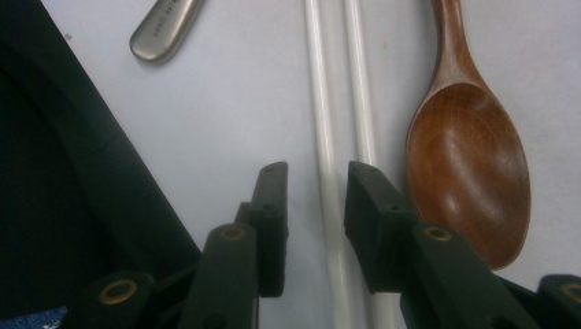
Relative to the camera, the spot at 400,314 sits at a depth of 117 millimeters.
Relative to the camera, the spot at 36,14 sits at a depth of 136 millimeters.
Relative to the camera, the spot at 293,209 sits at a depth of 123 millimeters.
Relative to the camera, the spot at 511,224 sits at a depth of 102 millimeters.
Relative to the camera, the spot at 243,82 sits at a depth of 127 millimeters.
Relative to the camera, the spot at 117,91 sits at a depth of 131 millimeters.
